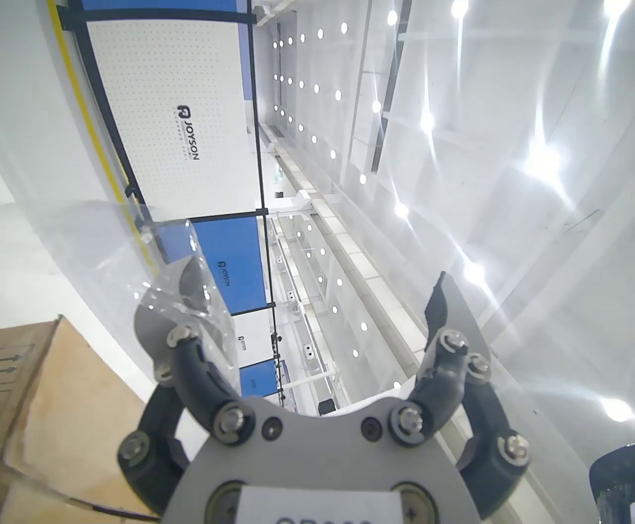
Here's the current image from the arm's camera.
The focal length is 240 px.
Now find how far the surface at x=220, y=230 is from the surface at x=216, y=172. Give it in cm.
roughly 58.8 cm

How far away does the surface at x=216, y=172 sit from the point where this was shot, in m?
roughly 2.032 m

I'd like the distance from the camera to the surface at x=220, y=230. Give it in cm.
roughly 237.5 cm

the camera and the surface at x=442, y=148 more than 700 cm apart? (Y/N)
N

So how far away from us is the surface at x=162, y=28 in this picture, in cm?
roughly 138.3 cm

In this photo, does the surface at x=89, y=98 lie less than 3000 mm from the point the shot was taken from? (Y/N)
Y

